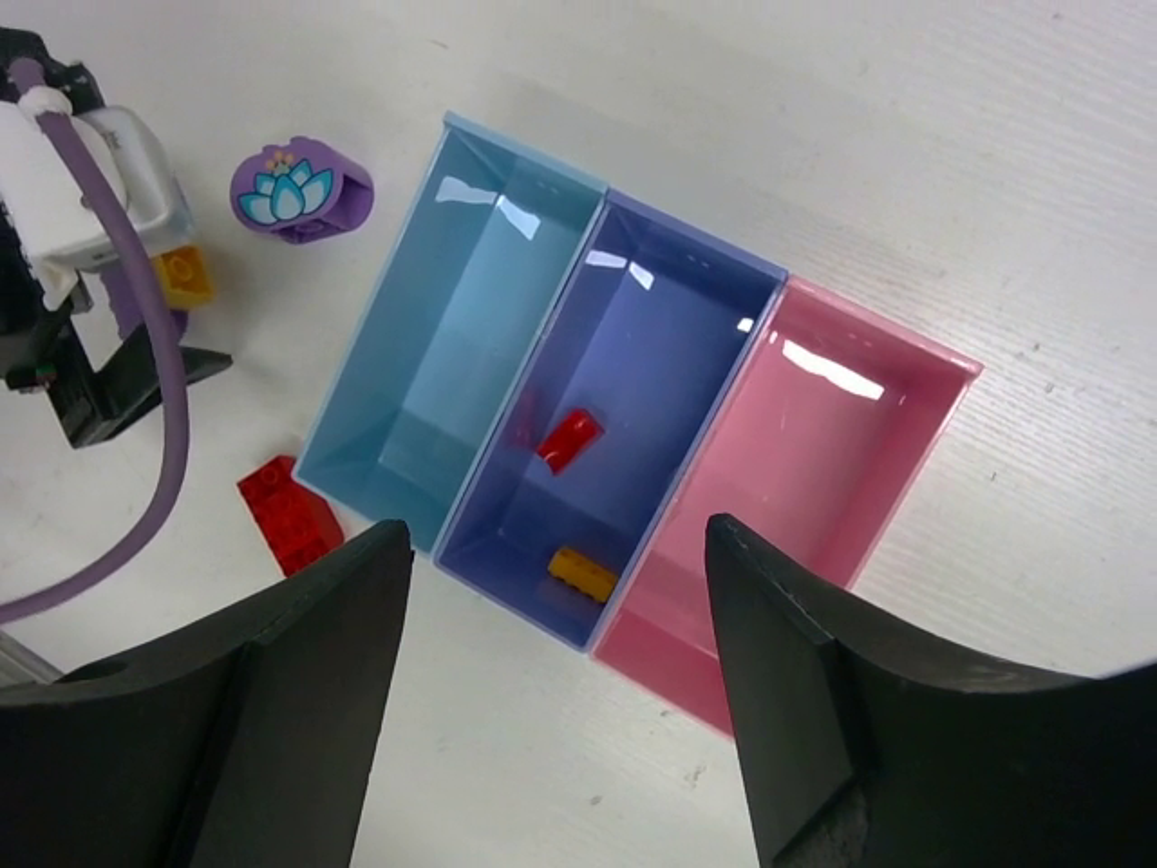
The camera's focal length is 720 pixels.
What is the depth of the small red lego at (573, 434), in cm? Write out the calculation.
Physical size ≈ 3.1 cm
Endpoints: (546, 460), (592, 418)
Apparent size = sqrt((592 - 546)^2 + (460 - 418)^2) = 62 px
Distance = focal length * physical size / apparent size = 720 * 3.1 / 62 = 36.0 cm
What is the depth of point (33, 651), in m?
0.44
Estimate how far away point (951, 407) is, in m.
0.25
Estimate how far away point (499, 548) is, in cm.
34.1
